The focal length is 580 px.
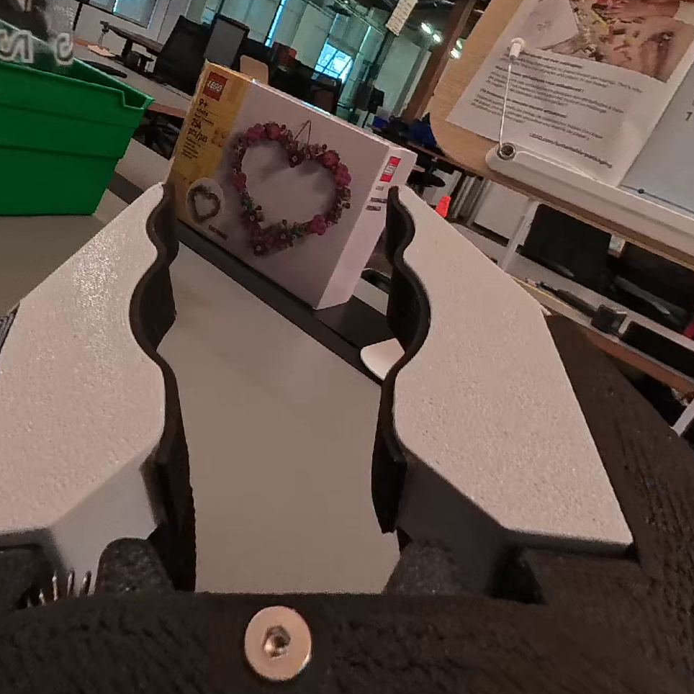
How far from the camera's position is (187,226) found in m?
0.499

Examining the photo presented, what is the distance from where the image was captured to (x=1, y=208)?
34.5 cm

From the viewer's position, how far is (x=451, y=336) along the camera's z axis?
3.60 inches

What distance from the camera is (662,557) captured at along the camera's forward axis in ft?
0.228

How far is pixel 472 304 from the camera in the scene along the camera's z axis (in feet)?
0.320

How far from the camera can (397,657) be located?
0.056 m
